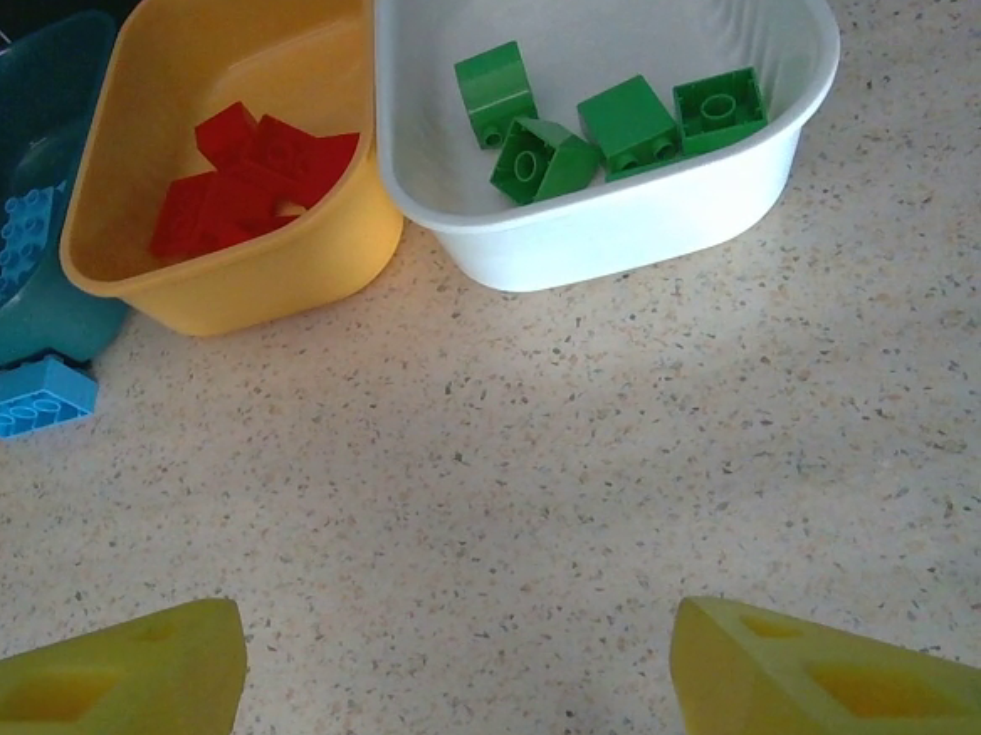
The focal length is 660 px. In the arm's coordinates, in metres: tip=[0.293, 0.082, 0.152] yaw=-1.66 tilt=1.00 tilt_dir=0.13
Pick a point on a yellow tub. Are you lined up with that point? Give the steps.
Yellow tub: pixel (242, 294)
Going straight down, the gripper lands at: (602, 697)
Offset right in the picture ~ -0.133 m
Offset up in the picture ~ 0.166 m
Picture right, in the arm's axes = (cos(yaw), sin(yaw)) = (cos(-1.66), sin(-1.66)) = (-0.089, -0.996)
Picture up, in the arm's axes = (-sin(yaw), cos(yaw)) = (0.996, -0.089)
Move = offset right * picture right + offset up * picture up = -0.133 * (-0.089, -0.996) + 0.166 * (0.996, -0.089) = (0.177, 0.118) m
Target = tip + move = (0.293, 0.082) + (0.177, 0.118) = (0.470, 0.200) m
Distance to move = sqrt(0.177**2 + 0.118**2) = 0.213 m
Lined up (within 0.02 m)? 0.213 >= 0.02, so no
